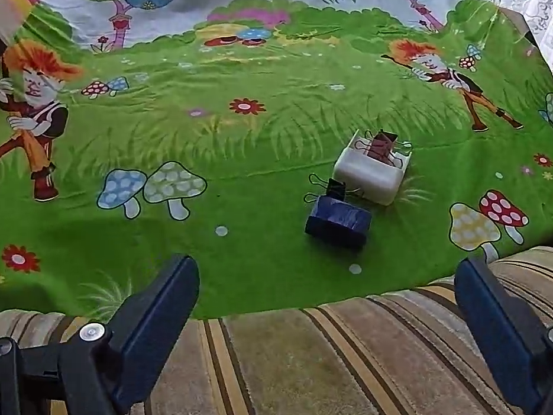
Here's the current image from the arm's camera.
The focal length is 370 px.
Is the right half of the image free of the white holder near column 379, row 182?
no

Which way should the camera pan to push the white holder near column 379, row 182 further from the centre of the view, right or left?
left

